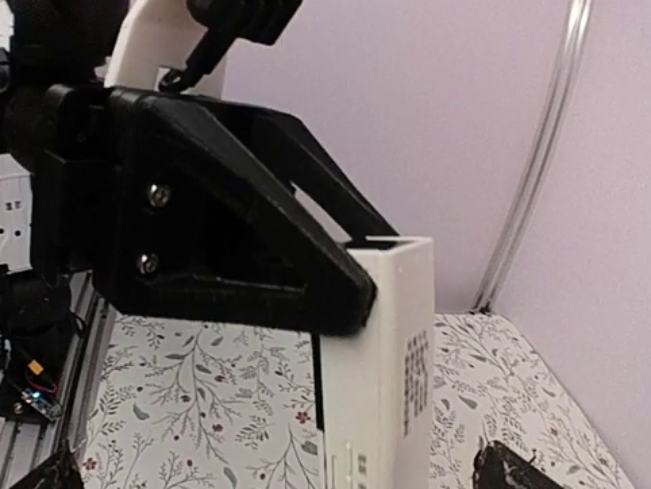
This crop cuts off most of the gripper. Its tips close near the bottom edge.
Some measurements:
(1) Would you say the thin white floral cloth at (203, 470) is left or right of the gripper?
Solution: left
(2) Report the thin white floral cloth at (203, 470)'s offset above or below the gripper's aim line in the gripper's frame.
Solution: 12.3 inches down
